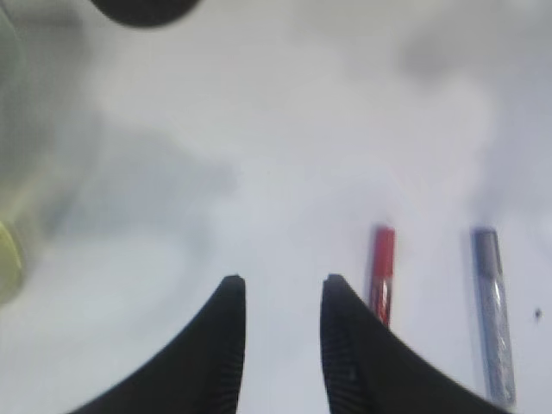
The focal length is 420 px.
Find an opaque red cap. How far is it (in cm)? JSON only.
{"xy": [384, 243], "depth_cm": 27.4}
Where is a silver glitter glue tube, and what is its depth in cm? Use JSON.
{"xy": [493, 310], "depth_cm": 27.9}
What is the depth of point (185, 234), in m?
0.272
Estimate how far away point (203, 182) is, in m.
0.274
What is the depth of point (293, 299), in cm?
27.8
